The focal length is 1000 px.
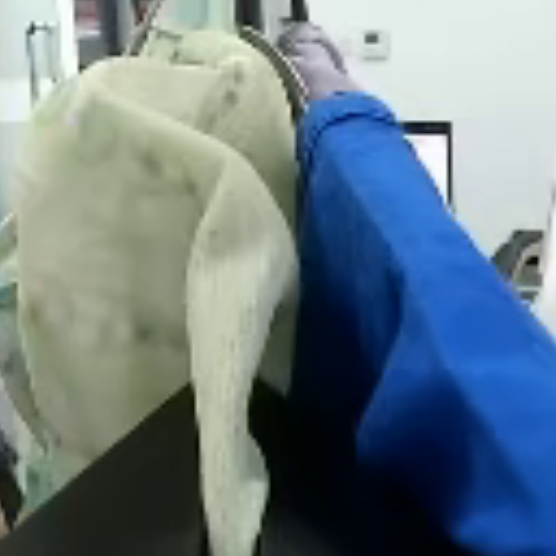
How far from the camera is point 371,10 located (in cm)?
459.3

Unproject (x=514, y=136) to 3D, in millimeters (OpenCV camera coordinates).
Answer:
(1047, -627, 4485)

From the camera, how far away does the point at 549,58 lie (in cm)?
440.6

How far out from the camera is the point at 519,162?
449.3cm

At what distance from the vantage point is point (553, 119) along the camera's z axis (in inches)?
174.35

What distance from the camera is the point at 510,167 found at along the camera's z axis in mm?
4505

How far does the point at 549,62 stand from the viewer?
440.8 centimetres

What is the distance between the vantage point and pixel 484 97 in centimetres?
450.6

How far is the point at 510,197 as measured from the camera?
452.0 centimetres

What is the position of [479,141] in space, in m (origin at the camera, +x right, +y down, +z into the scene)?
(0.905, -0.615, 4.535)

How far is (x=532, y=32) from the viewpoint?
14.483 ft

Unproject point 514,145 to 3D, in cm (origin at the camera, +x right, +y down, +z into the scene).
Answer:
(104.8, -58.9, 449.0)
